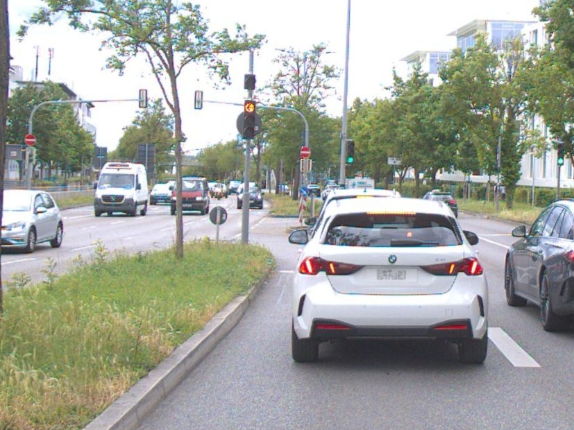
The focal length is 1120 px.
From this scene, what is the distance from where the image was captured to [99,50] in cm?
2004

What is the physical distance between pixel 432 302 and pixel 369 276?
23.2 inches

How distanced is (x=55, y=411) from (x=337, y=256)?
3.30m

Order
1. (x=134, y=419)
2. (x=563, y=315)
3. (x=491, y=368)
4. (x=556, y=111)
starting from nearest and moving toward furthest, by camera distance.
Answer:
(x=134, y=419) < (x=491, y=368) < (x=563, y=315) < (x=556, y=111)

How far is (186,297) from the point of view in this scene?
1372 cm

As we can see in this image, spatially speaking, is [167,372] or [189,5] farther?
[189,5]

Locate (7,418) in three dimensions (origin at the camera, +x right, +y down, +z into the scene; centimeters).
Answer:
(-159, 111, 663)

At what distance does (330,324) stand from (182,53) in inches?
408

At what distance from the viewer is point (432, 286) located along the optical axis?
9662 mm

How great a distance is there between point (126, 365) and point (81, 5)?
11.7m

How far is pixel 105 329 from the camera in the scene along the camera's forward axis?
31.5 ft

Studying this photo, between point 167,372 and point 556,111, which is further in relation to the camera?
point 556,111

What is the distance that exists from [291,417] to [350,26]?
35213 millimetres

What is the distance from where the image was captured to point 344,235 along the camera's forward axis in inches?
387

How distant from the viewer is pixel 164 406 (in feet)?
26.8

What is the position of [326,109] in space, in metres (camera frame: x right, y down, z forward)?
(2.45, -6.24, 69.37)

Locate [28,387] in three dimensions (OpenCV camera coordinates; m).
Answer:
(-1.60, 1.02, 7.20)

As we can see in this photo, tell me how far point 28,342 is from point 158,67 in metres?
11.1

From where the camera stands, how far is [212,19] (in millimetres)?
19198

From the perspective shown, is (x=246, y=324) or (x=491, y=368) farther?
(x=246, y=324)

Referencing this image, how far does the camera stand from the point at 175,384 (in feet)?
28.5

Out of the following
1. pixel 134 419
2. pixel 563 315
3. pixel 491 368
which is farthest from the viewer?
pixel 563 315

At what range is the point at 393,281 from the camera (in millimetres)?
9737
